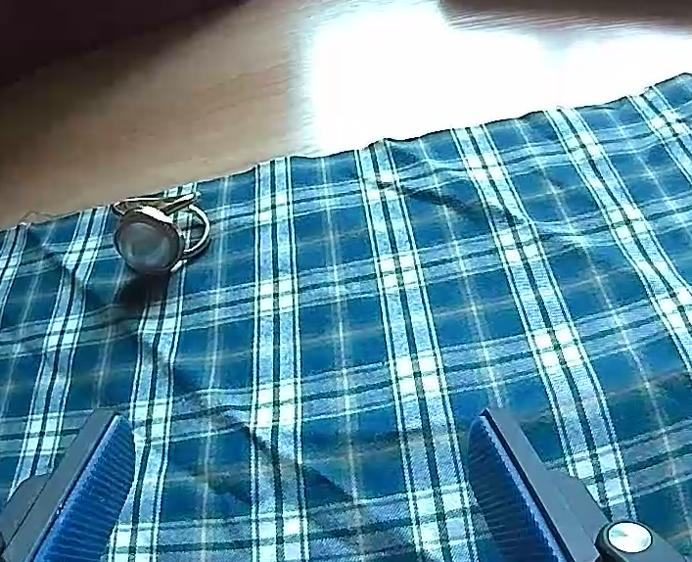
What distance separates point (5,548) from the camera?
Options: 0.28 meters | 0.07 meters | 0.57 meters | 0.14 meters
0.07 meters
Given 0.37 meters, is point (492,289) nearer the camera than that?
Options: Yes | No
Yes
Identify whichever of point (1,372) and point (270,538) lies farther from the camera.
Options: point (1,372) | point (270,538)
point (1,372)
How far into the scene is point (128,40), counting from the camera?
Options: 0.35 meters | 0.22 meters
0.35 meters
